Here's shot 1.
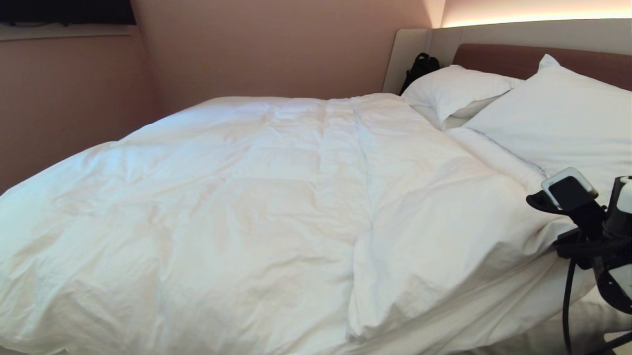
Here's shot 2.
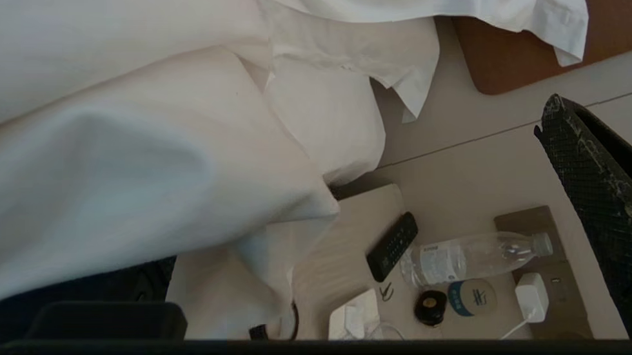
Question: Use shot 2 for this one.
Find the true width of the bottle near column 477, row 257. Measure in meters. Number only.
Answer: 0.065

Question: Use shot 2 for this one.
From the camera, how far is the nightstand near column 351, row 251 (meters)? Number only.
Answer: 0.609

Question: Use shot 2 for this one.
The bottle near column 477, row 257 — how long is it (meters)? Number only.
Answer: 0.246

